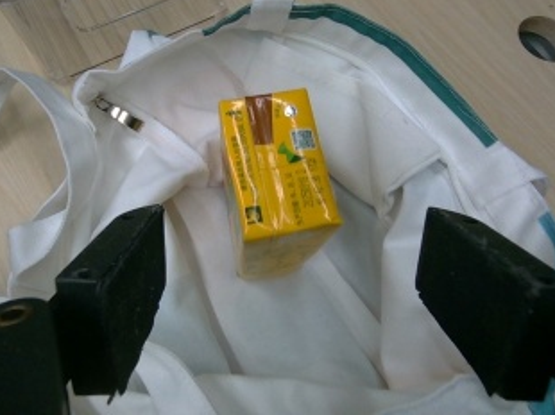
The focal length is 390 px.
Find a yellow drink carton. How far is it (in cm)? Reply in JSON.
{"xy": [278, 176], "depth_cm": 15.7}
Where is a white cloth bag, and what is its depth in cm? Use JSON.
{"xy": [145, 165], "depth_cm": 24.3}
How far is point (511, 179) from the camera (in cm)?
20.5
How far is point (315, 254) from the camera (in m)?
0.259
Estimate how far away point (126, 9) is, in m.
0.318
